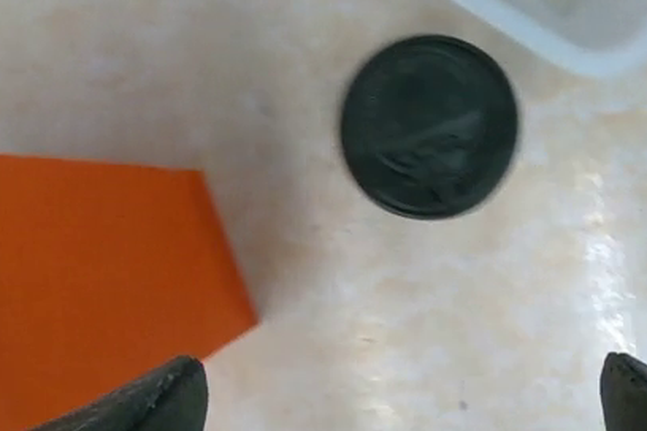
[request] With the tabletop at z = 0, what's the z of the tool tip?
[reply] 305 mm.
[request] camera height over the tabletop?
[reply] 449 mm.
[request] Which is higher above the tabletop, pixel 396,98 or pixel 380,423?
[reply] Pixel 396,98.
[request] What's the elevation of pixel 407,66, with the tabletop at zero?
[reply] 117 mm.
